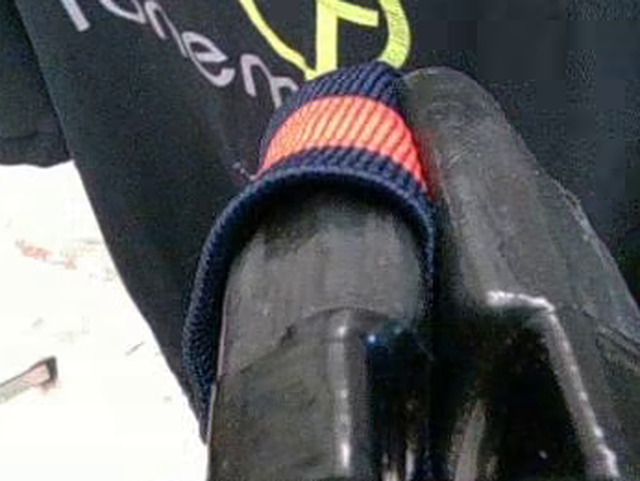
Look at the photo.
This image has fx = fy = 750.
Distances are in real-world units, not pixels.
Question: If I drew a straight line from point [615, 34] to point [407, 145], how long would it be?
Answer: ~0.10 m.

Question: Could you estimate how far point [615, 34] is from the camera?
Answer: ~0.15 m.

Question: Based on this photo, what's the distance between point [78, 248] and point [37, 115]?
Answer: ~0.61 m.

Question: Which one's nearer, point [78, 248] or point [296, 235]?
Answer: Point [296, 235].

